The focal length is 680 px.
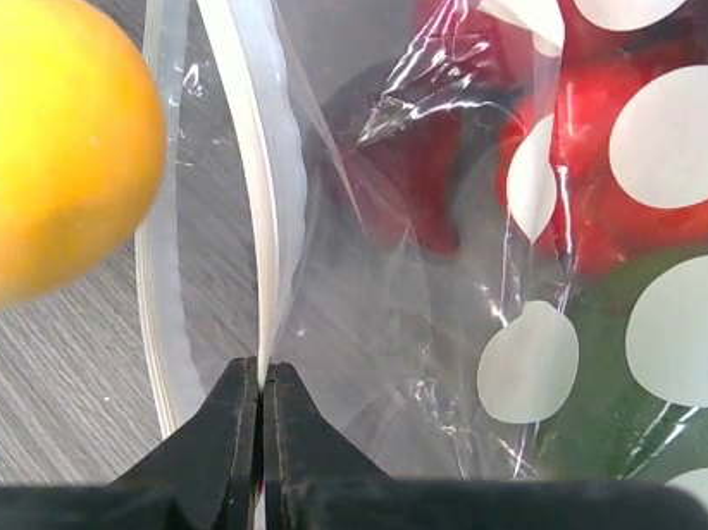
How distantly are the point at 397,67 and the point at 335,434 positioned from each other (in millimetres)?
109

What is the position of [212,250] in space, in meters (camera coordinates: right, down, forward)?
(-0.053, -0.006, 0.250)

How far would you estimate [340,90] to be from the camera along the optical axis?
192 mm

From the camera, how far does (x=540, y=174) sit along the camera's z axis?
0.499 feet

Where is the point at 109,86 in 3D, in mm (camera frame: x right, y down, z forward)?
(-40, -29, 108)

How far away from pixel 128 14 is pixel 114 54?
19.0 cm

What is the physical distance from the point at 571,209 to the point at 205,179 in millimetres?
150

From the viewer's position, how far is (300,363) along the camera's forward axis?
232 millimetres

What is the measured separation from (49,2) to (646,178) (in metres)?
0.11

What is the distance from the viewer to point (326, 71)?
0.643 ft

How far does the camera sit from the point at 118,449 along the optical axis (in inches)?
9.35

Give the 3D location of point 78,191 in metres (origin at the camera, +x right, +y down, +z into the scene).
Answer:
(-0.044, -0.012, 0.104)

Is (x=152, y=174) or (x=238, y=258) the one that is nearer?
(x=152, y=174)

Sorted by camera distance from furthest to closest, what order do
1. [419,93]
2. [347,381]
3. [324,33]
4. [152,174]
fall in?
[347,381]
[324,33]
[419,93]
[152,174]

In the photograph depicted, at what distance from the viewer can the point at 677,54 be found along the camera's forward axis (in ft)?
0.44

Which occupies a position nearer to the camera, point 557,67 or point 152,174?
point 152,174

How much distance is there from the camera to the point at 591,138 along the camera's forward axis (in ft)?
0.47

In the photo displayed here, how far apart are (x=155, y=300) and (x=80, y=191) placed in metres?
0.14

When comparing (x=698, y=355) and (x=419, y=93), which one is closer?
(x=698, y=355)

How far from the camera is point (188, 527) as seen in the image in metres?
0.04

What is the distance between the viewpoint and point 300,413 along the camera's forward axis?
0.11 m

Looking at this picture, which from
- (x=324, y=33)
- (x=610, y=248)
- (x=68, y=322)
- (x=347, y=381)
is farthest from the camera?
(x=68, y=322)

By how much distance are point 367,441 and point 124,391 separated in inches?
3.62
